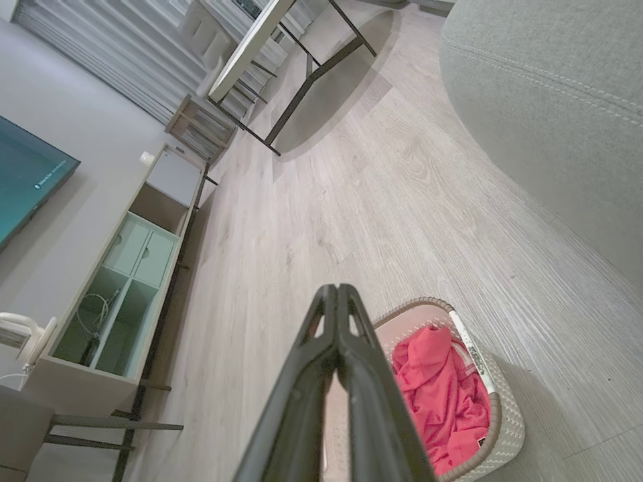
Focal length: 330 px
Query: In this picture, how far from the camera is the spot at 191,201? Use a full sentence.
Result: Along the camera's viewing axis, the spot at 191,201 is 241.6 cm out.
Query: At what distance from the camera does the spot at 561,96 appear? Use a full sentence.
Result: Seen from the camera, the spot at 561,96 lies at a depth of 24.8 cm.
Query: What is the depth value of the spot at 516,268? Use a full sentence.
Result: The depth of the spot at 516,268 is 53.8 cm.
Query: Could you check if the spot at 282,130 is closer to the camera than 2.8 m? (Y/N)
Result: Y.
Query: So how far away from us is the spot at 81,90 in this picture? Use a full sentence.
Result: The distance between the lens and the spot at 81,90 is 331.2 cm.
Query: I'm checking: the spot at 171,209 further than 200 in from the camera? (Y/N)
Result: N.
